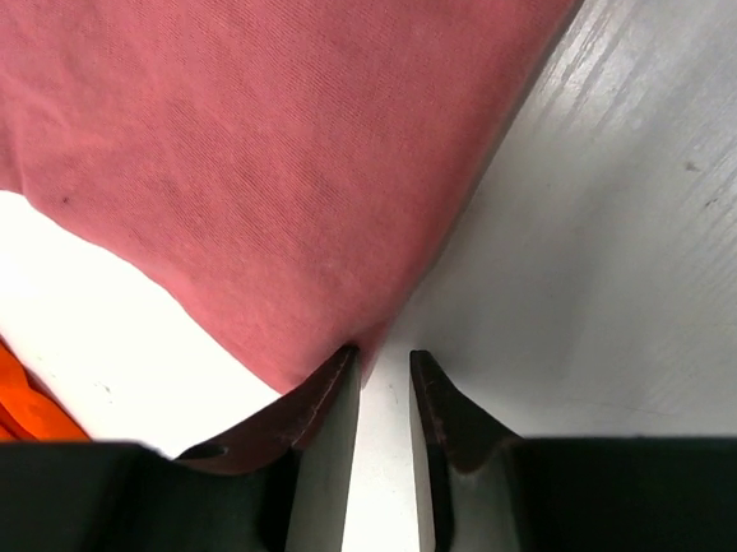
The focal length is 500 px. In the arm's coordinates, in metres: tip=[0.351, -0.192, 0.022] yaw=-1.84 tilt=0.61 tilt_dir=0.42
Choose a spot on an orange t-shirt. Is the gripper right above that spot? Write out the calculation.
Orange t-shirt: pixel (19, 411)
Spot straight below the gripper: (392, 351)
Error right in the picture ≈ -0.222 m
Error up in the picture ≈ -0.088 m
Picture right, in the arm's axes = (cos(yaw), sin(yaw)) = (cos(-1.84), sin(-1.84)) = (-0.266, -0.964)
Picture up, in the arm's axes = (-sin(yaw), cos(yaw)) = (0.964, -0.266)
Move = error right · picture right + error up · picture up = -0.222 · (-0.266, -0.964) + (-0.088) · (0.964, -0.266) = (-0.026, 0.237) m
Goal = tip + move = (0.351, -0.192) + (-0.026, 0.237) = (0.325, 0.045) m
Length of the move = √((-0.026)² + 0.237²) = 0.238 m
Lined up (within 0.02 m)? 0.238 ≥ 0.02, so no
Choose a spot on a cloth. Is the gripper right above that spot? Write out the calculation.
Cloth: pixel (281, 156)
Spot straight below the gripper: (392, 351)
Error right in the picture ≈ -0.025 m
Error up in the picture ≈ 0.058 m
Picture right, in the arm's axes = (cos(yaw), sin(yaw)) = (cos(-1.84), sin(-1.84)) = (-0.266, -0.964)
Picture up, in the arm's axes = (-sin(yaw), cos(yaw)) = (0.964, -0.266)
Move = error right · picture right + error up · picture up = -0.025 · (-0.266, -0.964) + 0.058 · (0.964, -0.266) = (0.063, 0.009) m
Goal = tip + move = (0.351, -0.192) + (0.063, 0.009) = (0.414, -0.183) m
Length of the move = √(0.063² + 0.009²) = 0.064 m
Lined up (within 0.02 m)? 0.064 ≥ 0.02, so no
